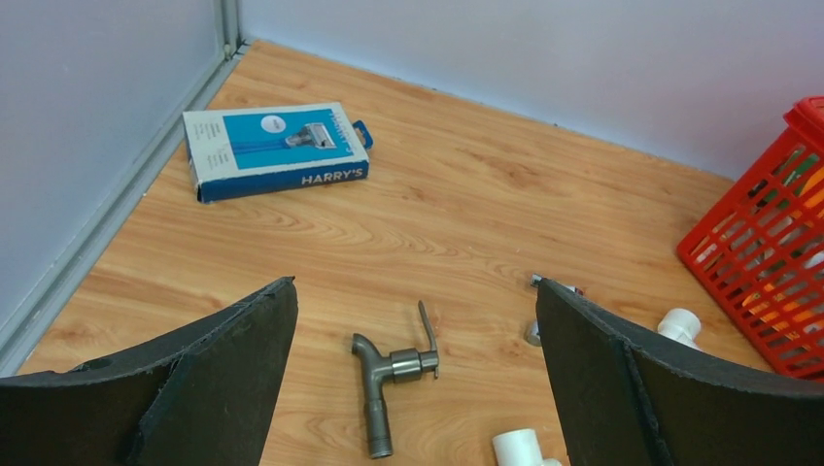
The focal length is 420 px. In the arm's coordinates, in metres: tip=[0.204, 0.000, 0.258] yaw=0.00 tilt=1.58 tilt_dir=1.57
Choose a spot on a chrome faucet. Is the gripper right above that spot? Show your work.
Chrome faucet: pixel (401, 366)
Spot straight below the gripper: (339, 450)
Gap right in the image ≈ 0.044 m
Gap up in the image ≈ 0.065 m
Image right, in the arm's axes = (cos(yaw), sin(yaw)) = (cos(0.00), sin(0.00)) = (1.000, 0.000)
Image up, in the arm's axes = (-sin(yaw), cos(yaw)) = (0.000, 1.000)
Move = gap right · image right + gap up · image up = 0.044 · (1.000, 0.000) + 0.065 · (0.000, 1.000) = (0.044, 0.065) m
Goal = tip + move = (0.204, 0.000) + (0.044, 0.065) = (0.248, 0.065) m
Distance to move = √(0.044² + 0.065²) = 0.078 m
Lined up (within 0.02 m)? 0.078 ≥ 0.02, so no
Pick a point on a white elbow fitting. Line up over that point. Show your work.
White elbow fitting: pixel (679, 327)
Spot straight below the gripper: (339, 450)
Gap right in the image ≈ 0.361 m
Gap up in the image ≈ 0.140 m
Image right, in the arm's axes = (cos(yaw), sin(yaw)) = (cos(0.00), sin(0.00)) = (1.000, 0.000)
Image up, in the arm's axes = (-sin(yaw), cos(yaw)) = (0.000, 1.000)
Move = gap right · image right + gap up · image up = 0.361 · (1.000, 0.000) + 0.140 · (0.000, 1.000) = (0.361, 0.140) m
Goal = tip + move = (0.204, 0.000) + (0.361, 0.140) = (0.565, 0.140) m
Distance to move = √(0.361² + 0.140²) = 0.387 m
Lined up already (within 0.02 m)? 0.387 ≥ 0.02, so no
